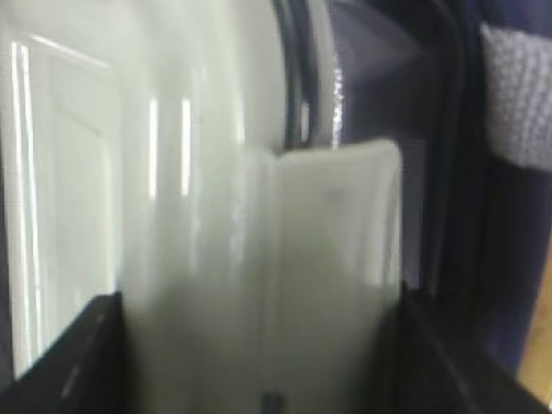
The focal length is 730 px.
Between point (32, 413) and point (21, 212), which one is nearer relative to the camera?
point (32, 413)

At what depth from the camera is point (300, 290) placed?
95 millimetres

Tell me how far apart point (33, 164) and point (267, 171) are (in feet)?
0.24

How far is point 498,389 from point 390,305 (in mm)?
23

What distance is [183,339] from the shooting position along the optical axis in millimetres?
102

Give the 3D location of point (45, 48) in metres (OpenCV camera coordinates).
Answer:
(-0.041, -0.028, 0.131)

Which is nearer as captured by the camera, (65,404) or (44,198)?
(65,404)

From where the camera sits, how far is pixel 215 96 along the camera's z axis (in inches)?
3.62

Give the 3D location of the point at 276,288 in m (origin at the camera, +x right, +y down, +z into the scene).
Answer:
(0.000, 0.010, 0.094)

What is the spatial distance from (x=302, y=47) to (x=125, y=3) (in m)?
0.03

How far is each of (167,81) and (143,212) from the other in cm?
1.9

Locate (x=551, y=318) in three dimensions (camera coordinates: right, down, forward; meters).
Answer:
(0.088, 0.036, 0.241)

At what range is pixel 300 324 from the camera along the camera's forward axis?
0.316 ft

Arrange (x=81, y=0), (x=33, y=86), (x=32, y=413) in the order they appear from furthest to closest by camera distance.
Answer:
(x=33, y=86)
(x=81, y=0)
(x=32, y=413)

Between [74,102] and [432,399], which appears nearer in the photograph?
[432,399]

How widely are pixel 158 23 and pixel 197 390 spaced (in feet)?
0.17

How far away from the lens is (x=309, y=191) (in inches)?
3.62

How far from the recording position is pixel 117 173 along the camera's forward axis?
0.370 feet

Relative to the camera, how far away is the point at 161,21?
0.10 m

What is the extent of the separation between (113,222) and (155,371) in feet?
0.08

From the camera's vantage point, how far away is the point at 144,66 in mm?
99

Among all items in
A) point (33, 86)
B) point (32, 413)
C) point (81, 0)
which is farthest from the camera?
point (33, 86)

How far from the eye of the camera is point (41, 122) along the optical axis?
0.462 ft
